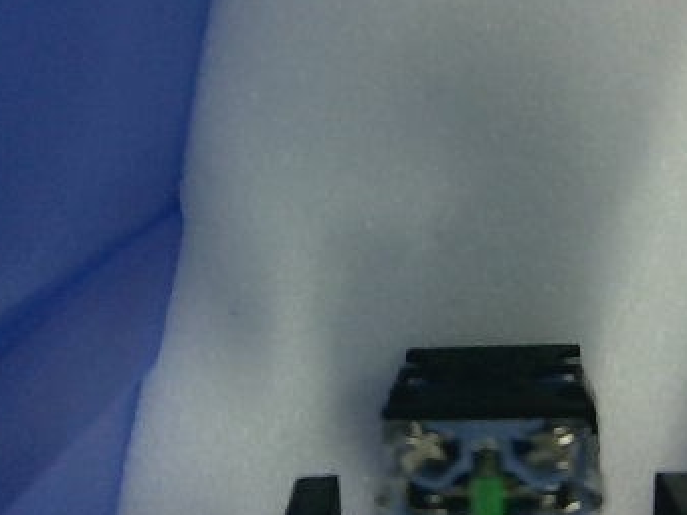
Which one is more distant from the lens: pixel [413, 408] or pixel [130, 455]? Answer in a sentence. Pixel [130, 455] is farther.
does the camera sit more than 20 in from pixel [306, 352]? nope
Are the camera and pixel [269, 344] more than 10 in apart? nope
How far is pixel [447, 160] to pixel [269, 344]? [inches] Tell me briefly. Estimated: 2.0 in.
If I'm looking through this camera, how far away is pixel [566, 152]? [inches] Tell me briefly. 6.4 in, roughly.
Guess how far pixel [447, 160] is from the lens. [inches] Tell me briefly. 6.6 in, roughly.
